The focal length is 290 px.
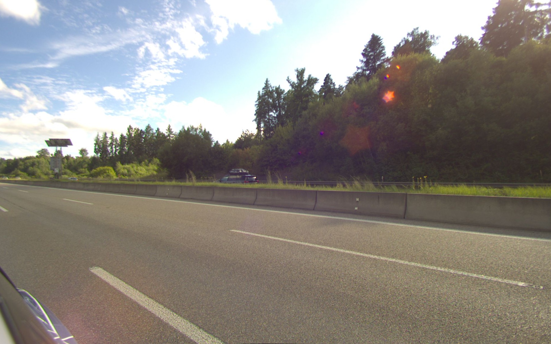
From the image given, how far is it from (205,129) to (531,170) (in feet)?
169

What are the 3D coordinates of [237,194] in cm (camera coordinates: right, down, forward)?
(-177, 122, 1507)

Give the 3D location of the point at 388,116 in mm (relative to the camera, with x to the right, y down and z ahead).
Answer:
(12979, -5886, 31760)

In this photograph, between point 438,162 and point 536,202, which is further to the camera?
point 438,162

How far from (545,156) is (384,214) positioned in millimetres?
23079

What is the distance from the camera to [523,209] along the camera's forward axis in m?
7.45

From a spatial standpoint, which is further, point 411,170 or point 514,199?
point 411,170

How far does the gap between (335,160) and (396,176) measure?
7.99 meters

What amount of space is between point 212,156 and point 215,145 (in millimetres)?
2421

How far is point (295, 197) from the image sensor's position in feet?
40.8

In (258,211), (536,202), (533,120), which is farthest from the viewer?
(533,120)

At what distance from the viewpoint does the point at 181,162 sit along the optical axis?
59.5 m

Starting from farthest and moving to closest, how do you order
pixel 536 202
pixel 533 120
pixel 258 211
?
pixel 533 120
pixel 258 211
pixel 536 202

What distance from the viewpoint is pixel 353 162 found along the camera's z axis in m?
35.1

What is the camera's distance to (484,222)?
25.6ft

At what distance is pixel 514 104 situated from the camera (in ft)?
74.5

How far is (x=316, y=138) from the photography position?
36.8 meters

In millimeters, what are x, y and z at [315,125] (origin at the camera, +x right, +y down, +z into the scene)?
(5753, -5684, 37219)

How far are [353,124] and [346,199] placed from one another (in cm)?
2345

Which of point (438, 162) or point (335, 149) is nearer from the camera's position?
point (438, 162)

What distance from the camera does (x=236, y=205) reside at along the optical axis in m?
14.1

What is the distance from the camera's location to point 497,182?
80.6ft

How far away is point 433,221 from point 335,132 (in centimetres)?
2751
